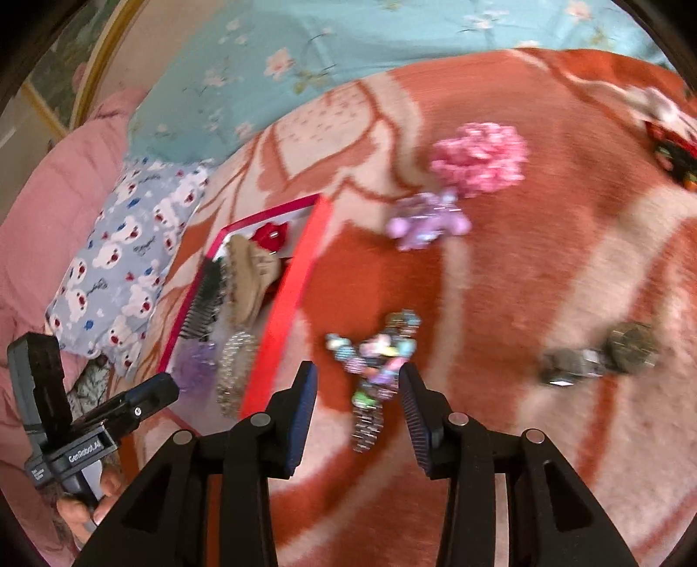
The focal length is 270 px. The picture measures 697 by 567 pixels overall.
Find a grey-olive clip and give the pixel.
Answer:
(601, 356)

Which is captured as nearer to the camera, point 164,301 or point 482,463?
point 482,463

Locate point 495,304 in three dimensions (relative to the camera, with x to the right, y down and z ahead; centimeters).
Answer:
(9.4, 0.3, 16.0)

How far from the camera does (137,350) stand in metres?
0.416

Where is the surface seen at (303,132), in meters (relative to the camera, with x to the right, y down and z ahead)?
(-0.089, -0.295, 0.403)

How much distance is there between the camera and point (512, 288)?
0.518 ft

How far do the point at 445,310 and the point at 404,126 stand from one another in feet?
0.921

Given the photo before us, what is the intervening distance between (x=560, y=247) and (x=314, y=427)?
22.6 centimetres

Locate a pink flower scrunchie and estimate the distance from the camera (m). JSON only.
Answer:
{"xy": [479, 157], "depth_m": 0.188}

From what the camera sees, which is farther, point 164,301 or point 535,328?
point 164,301

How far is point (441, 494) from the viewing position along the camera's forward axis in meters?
0.110

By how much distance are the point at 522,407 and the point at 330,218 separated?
271mm

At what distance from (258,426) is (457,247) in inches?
7.59

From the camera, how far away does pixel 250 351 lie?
235mm

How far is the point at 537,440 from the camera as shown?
0.061m

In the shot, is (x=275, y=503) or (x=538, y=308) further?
(x=275, y=503)

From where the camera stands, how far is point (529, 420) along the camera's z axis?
0.108m

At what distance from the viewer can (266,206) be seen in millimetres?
388

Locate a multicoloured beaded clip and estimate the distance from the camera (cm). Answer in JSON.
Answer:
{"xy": [379, 349], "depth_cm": 18.9}

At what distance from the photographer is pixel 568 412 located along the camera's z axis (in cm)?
9.6

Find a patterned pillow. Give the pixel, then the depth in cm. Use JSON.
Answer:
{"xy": [126, 262], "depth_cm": 40.2}

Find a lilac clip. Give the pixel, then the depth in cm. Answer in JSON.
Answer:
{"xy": [425, 223], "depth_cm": 20.9}
